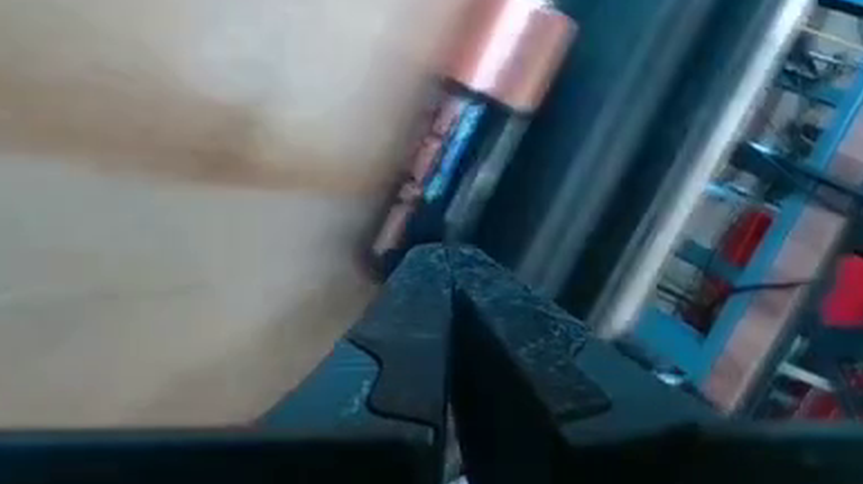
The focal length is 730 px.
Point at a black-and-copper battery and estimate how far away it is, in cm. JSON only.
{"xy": [507, 52], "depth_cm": 12.2}
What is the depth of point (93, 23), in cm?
7.2
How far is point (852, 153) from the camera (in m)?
1.01
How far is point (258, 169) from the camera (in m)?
0.10
